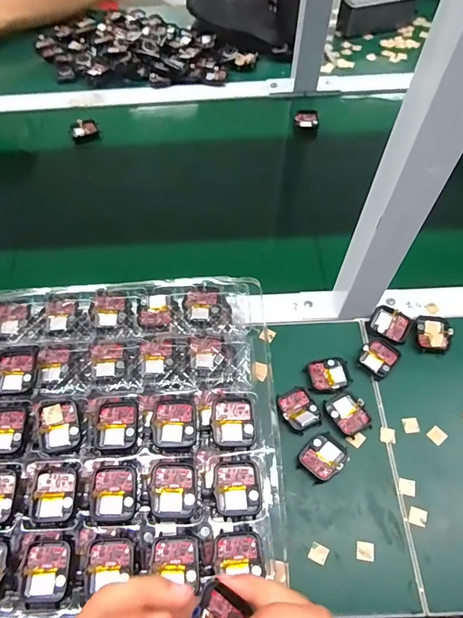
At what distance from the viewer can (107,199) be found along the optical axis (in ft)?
2.498

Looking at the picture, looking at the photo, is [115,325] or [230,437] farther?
[115,325]

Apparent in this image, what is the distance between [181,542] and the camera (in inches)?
11.77

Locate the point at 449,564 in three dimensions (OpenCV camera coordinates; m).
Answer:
(0.201, 0.236, 0.357)

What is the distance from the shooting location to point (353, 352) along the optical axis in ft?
1.521

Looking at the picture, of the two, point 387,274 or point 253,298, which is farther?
point 253,298

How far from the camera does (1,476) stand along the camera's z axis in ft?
1.043

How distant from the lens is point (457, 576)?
0.353 metres

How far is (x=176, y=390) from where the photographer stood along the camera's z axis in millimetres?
365

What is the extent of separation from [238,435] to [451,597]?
0.791ft

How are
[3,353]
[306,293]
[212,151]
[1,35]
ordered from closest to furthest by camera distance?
[3,353] < [306,293] < [212,151] < [1,35]

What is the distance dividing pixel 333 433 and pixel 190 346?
0.172m

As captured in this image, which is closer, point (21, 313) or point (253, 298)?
point (21, 313)

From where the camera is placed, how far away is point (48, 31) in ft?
2.806

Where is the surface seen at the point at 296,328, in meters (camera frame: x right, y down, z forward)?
(0.076, 0.027, 0.485)

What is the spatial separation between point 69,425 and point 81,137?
0.520 meters

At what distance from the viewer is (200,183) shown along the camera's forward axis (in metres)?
0.699

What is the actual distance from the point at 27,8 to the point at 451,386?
0.999 metres

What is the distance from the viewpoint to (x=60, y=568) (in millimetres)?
282

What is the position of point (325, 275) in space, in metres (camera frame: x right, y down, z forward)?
(0.118, -0.037, 0.538)

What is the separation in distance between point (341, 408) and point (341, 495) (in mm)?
87

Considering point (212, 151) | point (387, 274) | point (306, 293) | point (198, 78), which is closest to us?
point (387, 274)

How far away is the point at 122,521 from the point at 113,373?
0.436ft
